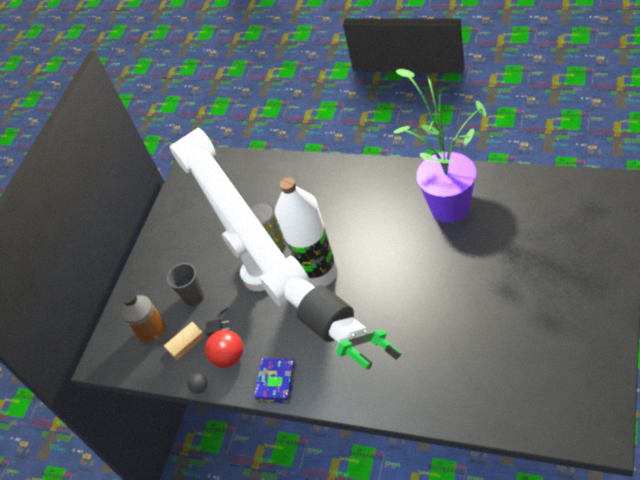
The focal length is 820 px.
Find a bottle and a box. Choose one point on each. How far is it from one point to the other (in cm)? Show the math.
Bottle: at (143, 318), depth ≈ 175.8 cm
Box: at (184, 341), depth ≈ 179.7 cm
Offset in the image plane ≈ 9.8 cm
Depth offset = 179.7 - 175.8 = 3.9 cm
Total distance = √(offset in the image plane² + depth offset²) = √(9.8² + 3.9²) = 10.5 cm
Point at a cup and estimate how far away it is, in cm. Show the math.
Pixel: (186, 283)
Edges: (178, 265), (191, 305)
Size in the image = √((191 - 178)² + (305 - 265)²) = 42 px
Actual size ≈ 9.6 cm
Depth = focal length · actual size / size in the image = 820 · 9.6 / 42 = 187.4 cm
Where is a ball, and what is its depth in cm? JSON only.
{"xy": [197, 383], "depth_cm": 170.4}
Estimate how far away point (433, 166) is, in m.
1.832
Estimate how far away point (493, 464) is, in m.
2.352
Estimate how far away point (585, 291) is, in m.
1.697
